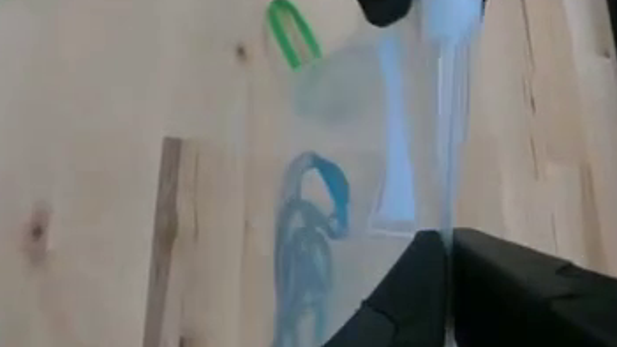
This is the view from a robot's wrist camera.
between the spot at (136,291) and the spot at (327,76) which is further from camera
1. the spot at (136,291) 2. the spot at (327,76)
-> 2.
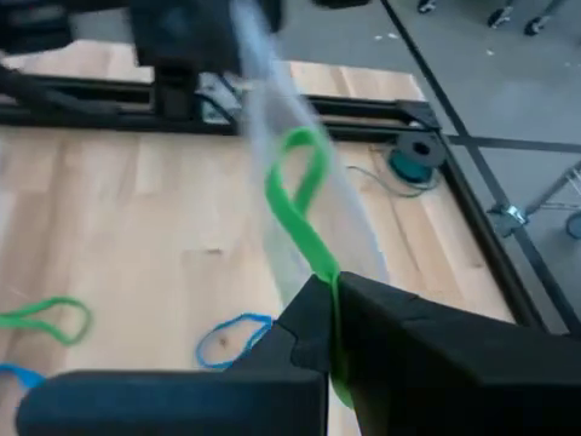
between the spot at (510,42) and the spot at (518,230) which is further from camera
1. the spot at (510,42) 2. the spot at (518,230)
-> 1.
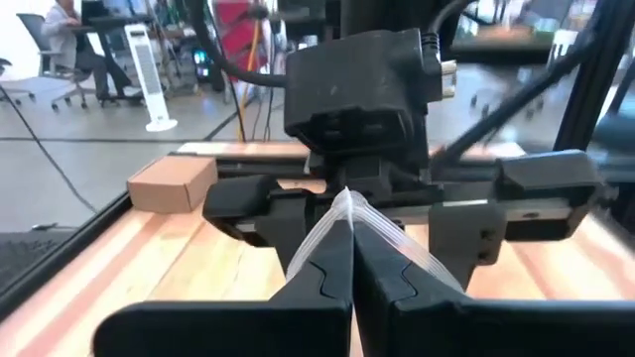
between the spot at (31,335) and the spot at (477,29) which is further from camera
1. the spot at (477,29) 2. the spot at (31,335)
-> 1.
